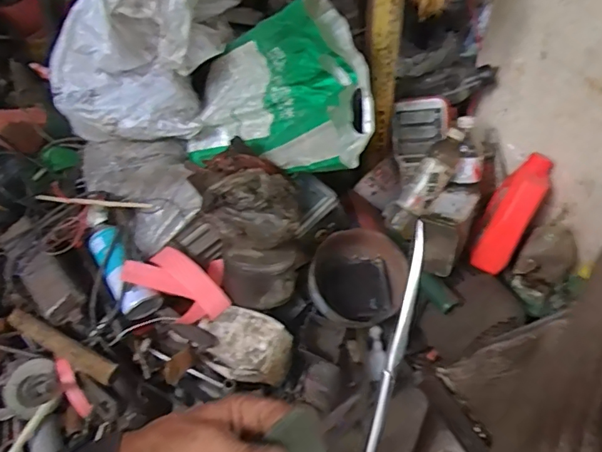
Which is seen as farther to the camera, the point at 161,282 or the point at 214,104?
the point at 214,104

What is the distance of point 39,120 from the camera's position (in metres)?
1.332

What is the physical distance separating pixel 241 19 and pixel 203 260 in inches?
30.50

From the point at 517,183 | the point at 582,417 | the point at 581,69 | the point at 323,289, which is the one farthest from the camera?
the point at 323,289

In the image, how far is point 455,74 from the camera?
3.268 ft

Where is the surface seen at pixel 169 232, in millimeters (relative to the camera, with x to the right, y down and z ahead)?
(-249, 12, 937)

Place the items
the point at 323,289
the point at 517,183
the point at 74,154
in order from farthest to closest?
1. the point at 74,154
2. the point at 323,289
3. the point at 517,183

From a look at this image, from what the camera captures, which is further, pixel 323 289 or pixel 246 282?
pixel 323 289

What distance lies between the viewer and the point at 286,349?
0.862 meters

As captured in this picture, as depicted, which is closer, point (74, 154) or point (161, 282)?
point (161, 282)

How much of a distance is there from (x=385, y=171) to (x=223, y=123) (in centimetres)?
36.7

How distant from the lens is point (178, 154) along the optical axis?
1056mm

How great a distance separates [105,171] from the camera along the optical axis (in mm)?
1042

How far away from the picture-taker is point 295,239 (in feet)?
2.922

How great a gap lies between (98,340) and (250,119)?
1.667ft

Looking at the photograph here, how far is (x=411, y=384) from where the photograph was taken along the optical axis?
94.2 cm

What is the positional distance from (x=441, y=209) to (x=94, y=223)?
0.654 m

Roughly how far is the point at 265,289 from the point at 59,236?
0.423 m

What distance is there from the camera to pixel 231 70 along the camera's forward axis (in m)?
1.046

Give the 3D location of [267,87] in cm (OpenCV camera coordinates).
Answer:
(-6.3, -26.0, 93.2)

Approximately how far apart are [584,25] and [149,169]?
2.699 feet

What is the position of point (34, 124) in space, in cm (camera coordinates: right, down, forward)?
(-71.3, -27.1, 132.9)

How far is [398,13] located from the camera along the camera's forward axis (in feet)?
2.820
